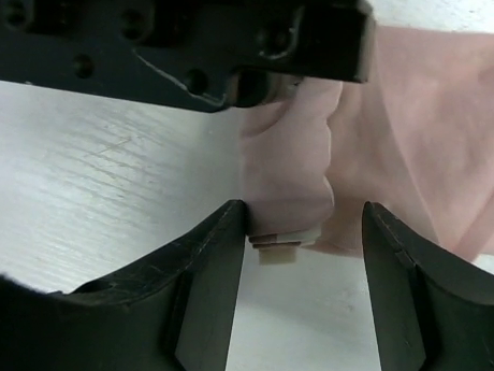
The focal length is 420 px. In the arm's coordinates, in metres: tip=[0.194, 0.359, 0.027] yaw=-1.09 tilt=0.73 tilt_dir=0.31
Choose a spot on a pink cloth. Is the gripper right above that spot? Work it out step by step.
Pink cloth: at (482, 137)
Where the gripper would land: (294, 202)
Gap right in the picture ≈ 0.076 m
Gap up in the picture ≈ 0.021 m
Picture right, in the arm's axes = (cos(yaw), sin(yaw)) = (cos(-1.09), sin(-1.09)) = (0.462, -0.887)
Picture up, in the arm's axes = (-sin(yaw), cos(yaw)) = (0.887, 0.462)
Move = gap right * picture right + gap up * picture up = 0.076 * (0.462, -0.887) + 0.021 * (0.887, 0.462) = (0.054, -0.058) m
New position = tip + move = (0.194, 0.359) + (0.054, -0.058) = (0.248, 0.301) m
Distance to move = sqrt(0.054^2 + (-0.058)^2) = 0.079 m
Lined up (within 0.02 m)? 0.079 >= 0.02, so no
